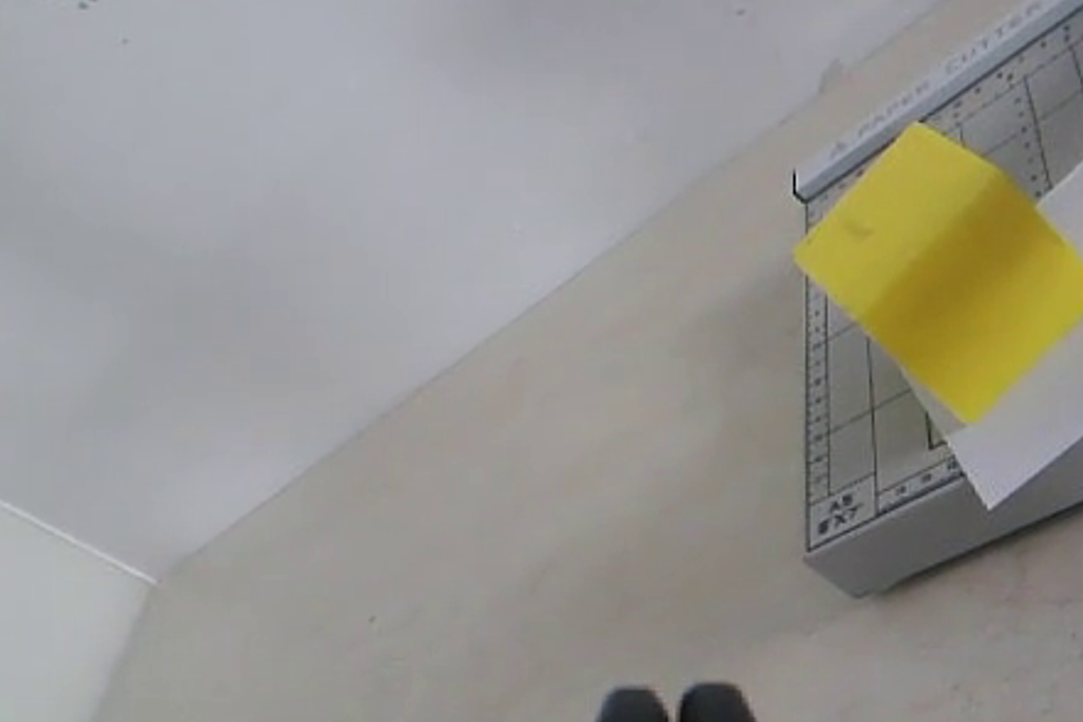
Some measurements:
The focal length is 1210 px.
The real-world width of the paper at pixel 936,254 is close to 8.2 cm.
